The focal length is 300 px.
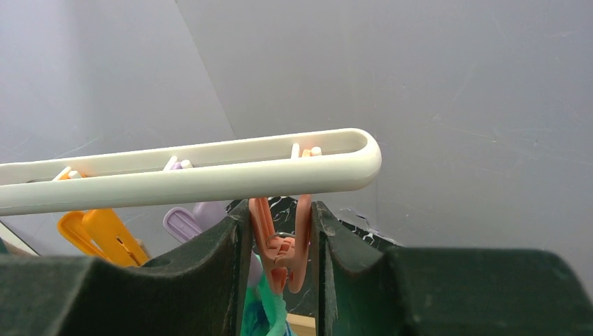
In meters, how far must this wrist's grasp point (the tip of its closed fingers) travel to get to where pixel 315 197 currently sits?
0.569

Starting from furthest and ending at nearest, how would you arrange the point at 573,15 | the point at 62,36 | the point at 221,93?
the point at 221,93 → the point at 62,36 → the point at 573,15

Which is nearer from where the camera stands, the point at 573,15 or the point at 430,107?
the point at 573,15

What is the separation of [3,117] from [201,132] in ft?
1.130

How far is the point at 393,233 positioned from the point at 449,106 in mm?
304

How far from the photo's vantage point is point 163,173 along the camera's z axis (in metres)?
0.116

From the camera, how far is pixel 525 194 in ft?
1.256

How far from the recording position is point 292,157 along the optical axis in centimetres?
11.9

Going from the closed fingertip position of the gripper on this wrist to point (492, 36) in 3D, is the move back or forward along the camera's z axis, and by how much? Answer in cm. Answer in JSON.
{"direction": "forward", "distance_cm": 16.0}

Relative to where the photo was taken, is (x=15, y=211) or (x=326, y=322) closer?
(x=326, y=322)

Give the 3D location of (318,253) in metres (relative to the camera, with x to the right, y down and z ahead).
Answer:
(0.008, 0.029, 0.109)

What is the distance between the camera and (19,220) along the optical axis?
51.8 centimetres

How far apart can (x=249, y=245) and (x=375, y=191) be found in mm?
466

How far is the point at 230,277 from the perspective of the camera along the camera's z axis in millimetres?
98

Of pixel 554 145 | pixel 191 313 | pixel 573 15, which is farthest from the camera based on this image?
pixel 554 145

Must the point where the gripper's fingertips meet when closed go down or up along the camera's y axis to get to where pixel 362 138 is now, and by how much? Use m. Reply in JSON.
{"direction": "up", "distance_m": 0.030}

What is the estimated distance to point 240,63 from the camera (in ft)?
1.979

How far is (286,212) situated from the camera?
74.9 cm

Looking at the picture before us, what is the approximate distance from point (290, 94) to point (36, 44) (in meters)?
0.412

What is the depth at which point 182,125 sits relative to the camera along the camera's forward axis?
2.259ft

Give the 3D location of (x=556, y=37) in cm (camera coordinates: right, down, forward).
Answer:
(24.0, -12.4, 27.8)

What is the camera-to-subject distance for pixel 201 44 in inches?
25.37

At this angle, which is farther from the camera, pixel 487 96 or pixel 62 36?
pixel 62 36

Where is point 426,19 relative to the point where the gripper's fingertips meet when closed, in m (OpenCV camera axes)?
(0.155, -0.189, 0.191)

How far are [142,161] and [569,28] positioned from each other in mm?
362

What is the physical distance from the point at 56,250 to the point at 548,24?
0.806 meters

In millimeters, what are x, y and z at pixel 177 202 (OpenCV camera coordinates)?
(-47, 12, 118)
